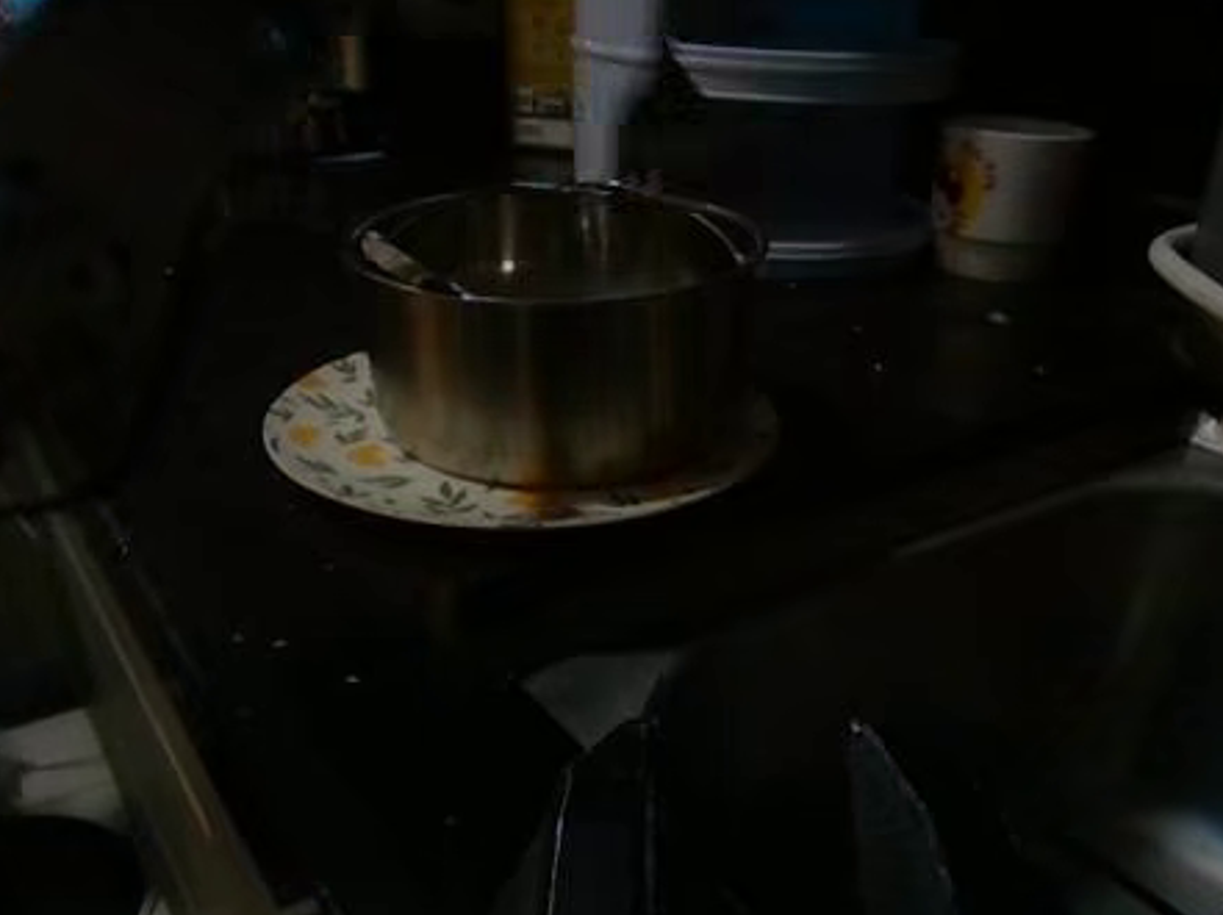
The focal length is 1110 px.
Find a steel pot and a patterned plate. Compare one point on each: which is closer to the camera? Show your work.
Steel pot: pixel (556, 328), depth ≈ 35.8 cm
Patterned plate: pixel (359, 453), depth ≈ 41.8 cm
Comparison: 35.8 < 41.8
Answer: steel pot
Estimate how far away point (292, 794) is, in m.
0.266
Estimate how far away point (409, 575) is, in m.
0.357
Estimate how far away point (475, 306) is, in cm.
35.6
